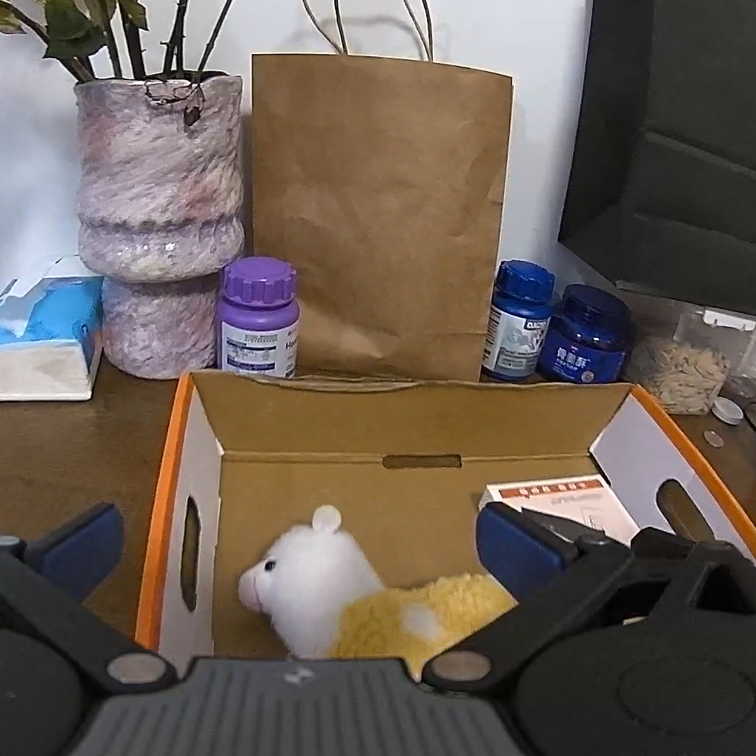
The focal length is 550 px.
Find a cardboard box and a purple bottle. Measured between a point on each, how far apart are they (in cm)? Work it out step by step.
Cardboard box: at (405, 456), depth ≈ 38.4 cm
Purple bottle: at (257, 306), depth ≈ 39.6 cm
Offset across the image ≈ 15.0 cm
Depth offset = 39.6 - 38.4 = 1.2 cm
Straight-line distance = √(offset across the image² + depth offset²) = √(15.0² + 1.2²) = 15.0 cm
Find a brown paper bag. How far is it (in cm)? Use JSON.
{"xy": [376, 158], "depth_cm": 38.9}
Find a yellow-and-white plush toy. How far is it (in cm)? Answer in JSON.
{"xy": [327, 603], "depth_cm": 22.4}
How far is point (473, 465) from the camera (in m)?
0.382
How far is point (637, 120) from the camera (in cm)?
32.9
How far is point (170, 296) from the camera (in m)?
0.415
